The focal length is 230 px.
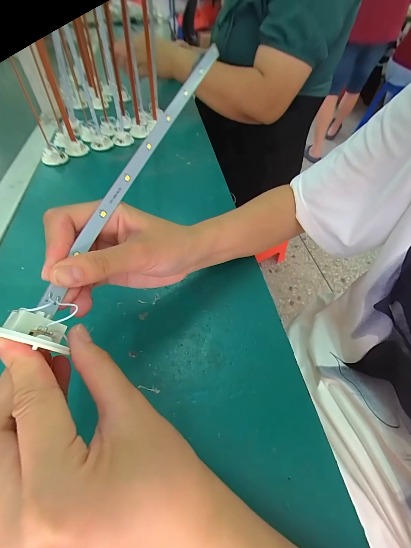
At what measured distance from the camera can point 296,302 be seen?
113.8 cm

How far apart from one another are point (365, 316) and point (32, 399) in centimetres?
28.6

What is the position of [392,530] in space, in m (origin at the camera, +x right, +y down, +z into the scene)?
(0.189, 0.259, 0.237)

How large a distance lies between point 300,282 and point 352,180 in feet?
3.527

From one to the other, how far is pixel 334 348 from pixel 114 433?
30.0cm

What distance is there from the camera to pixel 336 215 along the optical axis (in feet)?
0.833

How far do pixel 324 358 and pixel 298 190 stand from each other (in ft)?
0.713

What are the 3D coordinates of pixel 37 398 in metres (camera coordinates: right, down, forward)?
(-0.067, 0.050, 0.094)

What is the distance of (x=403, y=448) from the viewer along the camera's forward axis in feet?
0.738

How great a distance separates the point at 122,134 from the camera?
452 millimetres

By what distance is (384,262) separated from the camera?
21.8cm

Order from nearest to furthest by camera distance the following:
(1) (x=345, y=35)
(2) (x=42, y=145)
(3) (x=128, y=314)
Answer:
(3) (x=128, y=314) → (2) (x=42, y=145) → (1) (x=345, y=35)

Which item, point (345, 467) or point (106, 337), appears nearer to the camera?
point (106, 337)

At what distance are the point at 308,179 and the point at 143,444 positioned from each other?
286mm

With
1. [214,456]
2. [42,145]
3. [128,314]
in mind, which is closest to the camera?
[214,456]

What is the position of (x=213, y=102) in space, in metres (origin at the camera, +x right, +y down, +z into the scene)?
(0.018, -0.408, 0.558)

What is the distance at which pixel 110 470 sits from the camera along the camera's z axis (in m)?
0.089

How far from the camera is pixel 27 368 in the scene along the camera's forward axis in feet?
0.334

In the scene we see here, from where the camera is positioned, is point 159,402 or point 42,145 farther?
point 42,145

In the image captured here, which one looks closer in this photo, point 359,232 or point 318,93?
point 359,232

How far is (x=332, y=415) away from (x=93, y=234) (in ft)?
1.082

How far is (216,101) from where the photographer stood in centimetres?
55.4

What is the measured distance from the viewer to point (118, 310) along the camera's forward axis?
9.20 inches
